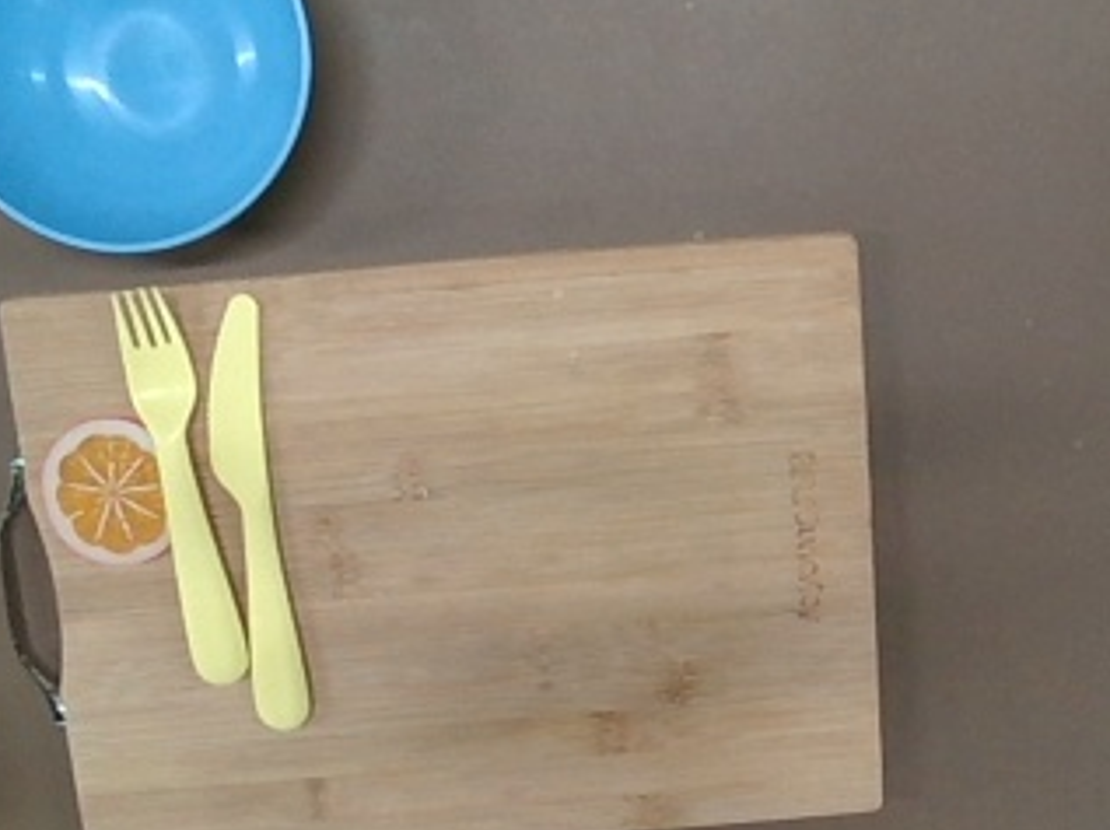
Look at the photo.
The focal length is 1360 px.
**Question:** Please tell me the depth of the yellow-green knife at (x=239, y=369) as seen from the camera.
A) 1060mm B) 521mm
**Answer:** B

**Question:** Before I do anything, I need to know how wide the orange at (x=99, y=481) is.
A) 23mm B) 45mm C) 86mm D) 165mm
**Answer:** B

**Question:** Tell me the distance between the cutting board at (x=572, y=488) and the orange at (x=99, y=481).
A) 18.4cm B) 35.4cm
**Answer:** A

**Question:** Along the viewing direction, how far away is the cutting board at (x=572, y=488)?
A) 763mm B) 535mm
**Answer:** B

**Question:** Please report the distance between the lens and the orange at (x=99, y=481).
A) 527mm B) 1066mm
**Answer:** A

